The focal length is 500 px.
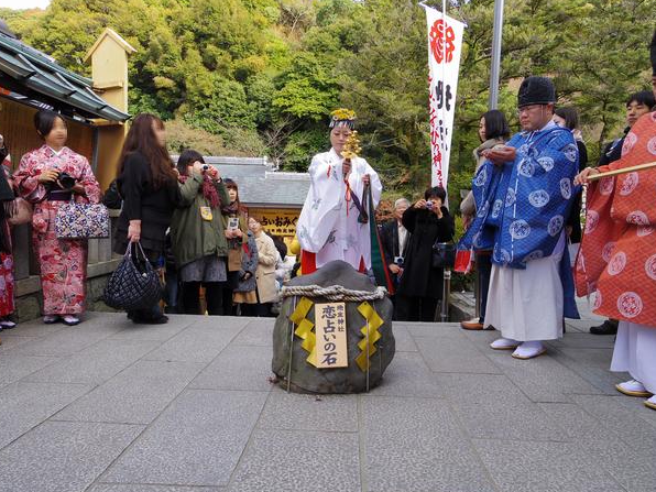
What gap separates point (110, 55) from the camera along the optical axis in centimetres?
840

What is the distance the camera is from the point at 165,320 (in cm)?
467

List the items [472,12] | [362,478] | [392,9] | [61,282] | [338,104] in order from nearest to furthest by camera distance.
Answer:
1. [362,478]
2. [61,282]
3. [472,12]
4. [392,9]
5. [338,104]

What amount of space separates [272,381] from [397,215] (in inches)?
144

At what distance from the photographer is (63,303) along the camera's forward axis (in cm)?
453

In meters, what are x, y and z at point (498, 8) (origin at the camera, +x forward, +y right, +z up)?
(7.08, 2.43, 3.39)

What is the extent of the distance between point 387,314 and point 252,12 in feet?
139

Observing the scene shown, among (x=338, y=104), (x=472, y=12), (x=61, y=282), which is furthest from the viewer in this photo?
(x=338, y=104)

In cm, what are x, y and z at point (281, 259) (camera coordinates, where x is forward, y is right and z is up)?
(893, -84, -24)

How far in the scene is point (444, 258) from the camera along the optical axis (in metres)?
5.77

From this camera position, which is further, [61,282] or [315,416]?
[61,282]

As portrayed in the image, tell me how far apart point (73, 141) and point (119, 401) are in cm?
551

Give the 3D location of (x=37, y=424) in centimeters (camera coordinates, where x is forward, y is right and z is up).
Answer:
(238, -139, -85)

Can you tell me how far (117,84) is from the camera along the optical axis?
27.3 feet

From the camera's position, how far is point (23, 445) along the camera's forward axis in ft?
7.06

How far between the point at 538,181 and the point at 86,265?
4057 mm

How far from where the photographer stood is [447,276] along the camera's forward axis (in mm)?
6378

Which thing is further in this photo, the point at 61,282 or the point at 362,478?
the point at 61,282

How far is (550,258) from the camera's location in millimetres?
3653

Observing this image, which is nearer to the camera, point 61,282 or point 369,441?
point 369,441

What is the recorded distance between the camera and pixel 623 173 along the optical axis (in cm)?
291

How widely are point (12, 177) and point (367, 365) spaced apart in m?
3.57

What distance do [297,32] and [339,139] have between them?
4274 centimetres
